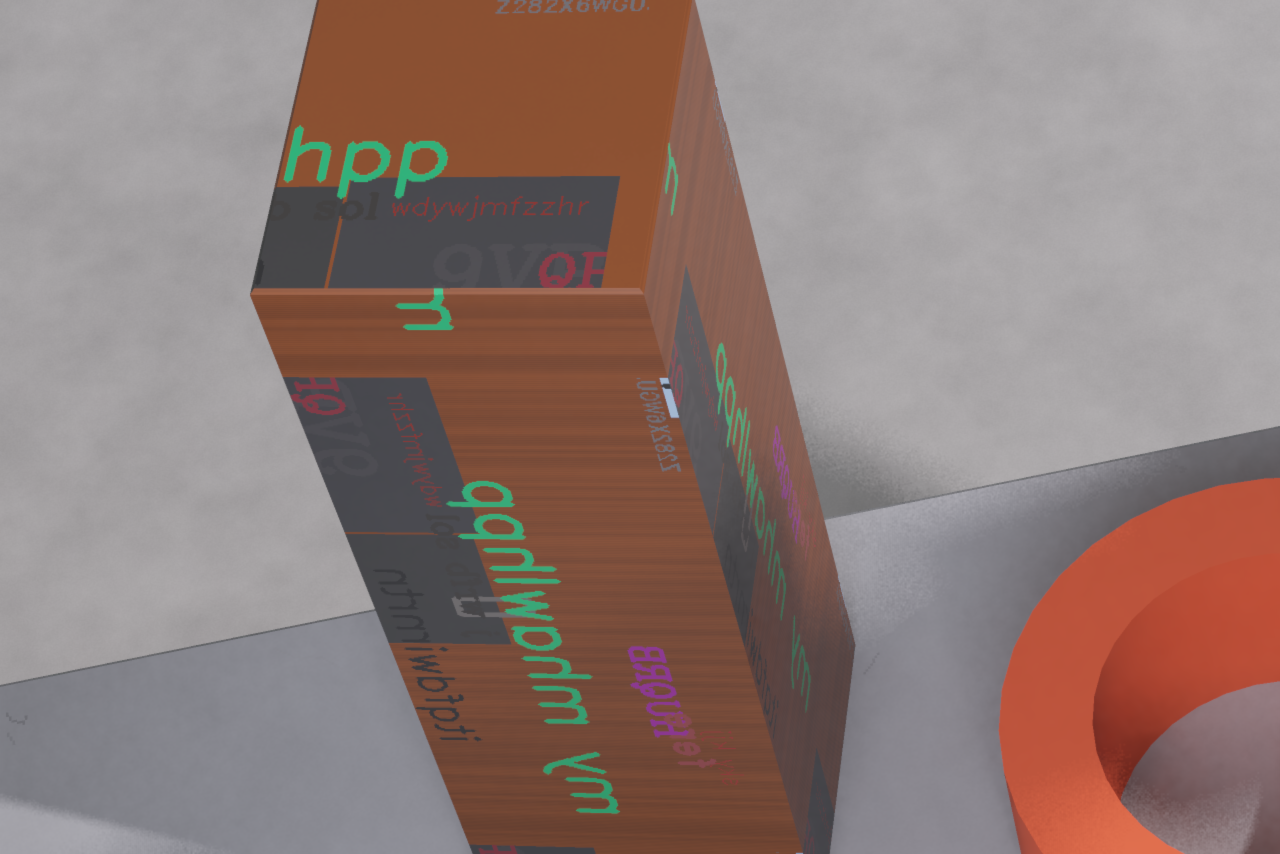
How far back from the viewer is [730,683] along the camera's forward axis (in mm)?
869

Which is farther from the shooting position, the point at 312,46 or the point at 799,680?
the point at 799,680

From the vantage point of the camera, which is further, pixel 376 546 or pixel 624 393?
pixel 376 546

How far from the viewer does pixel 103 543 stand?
79.77 inches

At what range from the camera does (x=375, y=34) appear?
2.676 ft

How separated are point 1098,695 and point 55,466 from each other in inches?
47.41

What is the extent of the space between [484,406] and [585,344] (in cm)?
2.9

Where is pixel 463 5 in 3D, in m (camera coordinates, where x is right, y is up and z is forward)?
(-0.032, 0.077, 0.816)

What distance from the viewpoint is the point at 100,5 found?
2.23 metres

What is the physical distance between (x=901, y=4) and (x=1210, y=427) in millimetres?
295

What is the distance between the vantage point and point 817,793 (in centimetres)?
93.5

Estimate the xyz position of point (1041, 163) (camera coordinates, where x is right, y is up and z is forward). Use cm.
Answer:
(18.4, 12.1, 206.1)

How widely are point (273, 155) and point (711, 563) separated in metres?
1.33

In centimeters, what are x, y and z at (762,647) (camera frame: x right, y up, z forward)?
(2.4, -4.3, 87.6)

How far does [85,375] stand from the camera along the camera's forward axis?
2086 mm

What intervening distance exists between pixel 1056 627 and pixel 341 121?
0.20m

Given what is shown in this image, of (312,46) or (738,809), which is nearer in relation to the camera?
(312,46)

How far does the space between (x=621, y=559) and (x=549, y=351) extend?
0.213 feet

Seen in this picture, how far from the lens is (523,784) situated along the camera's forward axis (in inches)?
35.87

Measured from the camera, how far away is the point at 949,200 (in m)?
2.06

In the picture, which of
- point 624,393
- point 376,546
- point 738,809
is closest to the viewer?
point 624,393

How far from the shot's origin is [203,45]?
7.207ft

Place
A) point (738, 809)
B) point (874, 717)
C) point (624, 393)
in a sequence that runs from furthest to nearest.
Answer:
point (874, 717), point (738, 809), point (624, 393)
